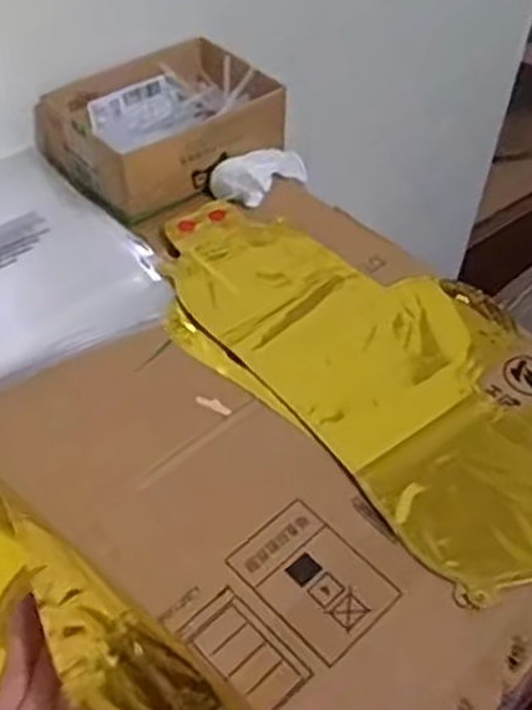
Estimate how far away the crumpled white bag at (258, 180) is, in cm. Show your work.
Opposite edges: (209, 192), (305, 165)
Actual span ≈ 9.1 cm
Apparent span = √((305 − 209)² + (192 − 165)²) = 100 px
Focal length ≈ 820 px
Distance from the camera = focal length × actual span / apparent span = 820 × 9.1 / 100 = 74.6 cm
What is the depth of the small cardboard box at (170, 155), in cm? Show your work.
Opposite edges: (59, 171), (272, 76)
Actual span ≈ 20.9 cm
Apparent span = √((272 − 59)² + (171 − 76)²) = 233 px
Distance from the camera = focal length × actual span / apparent span = 820 × 20.9 / 233 = 73.6 cm
